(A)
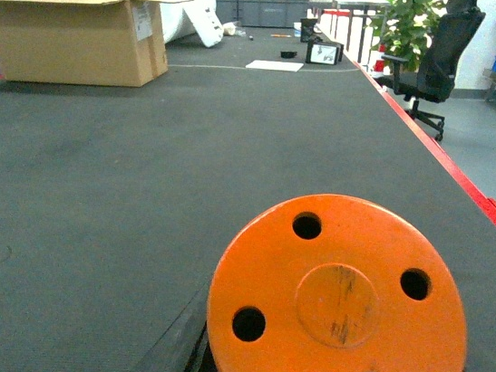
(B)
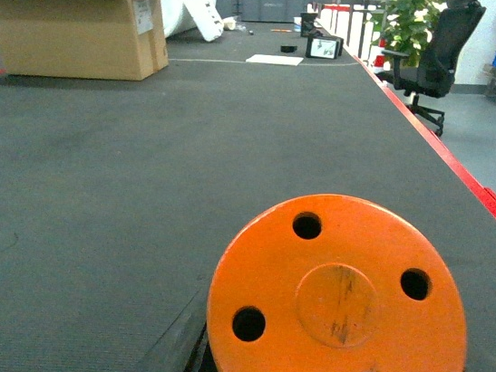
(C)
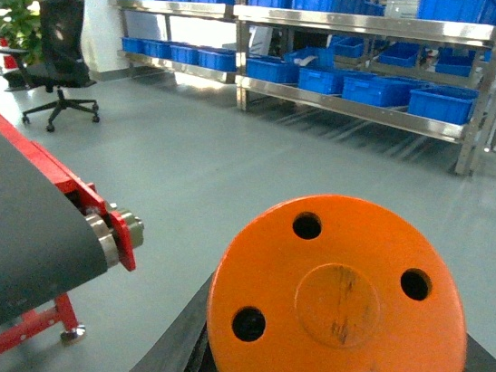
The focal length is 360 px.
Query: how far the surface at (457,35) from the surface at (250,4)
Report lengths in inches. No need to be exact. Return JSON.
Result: {"estimate_in": 62}
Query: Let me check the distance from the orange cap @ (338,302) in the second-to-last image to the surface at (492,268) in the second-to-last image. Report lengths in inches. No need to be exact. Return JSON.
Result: {"estimate_in": 18}
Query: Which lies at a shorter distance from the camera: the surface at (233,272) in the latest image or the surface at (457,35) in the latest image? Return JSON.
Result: {"estimate": "surface at (233,272) in the latest image"}
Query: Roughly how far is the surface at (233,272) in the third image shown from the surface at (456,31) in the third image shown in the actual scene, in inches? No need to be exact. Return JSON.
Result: {"estimate_in": 92}
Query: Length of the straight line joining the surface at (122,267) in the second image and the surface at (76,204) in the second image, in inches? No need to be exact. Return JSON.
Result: {"estimate_in": 7}
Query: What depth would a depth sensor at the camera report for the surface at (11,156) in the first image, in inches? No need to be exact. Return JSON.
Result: {"estimate_in": 29}
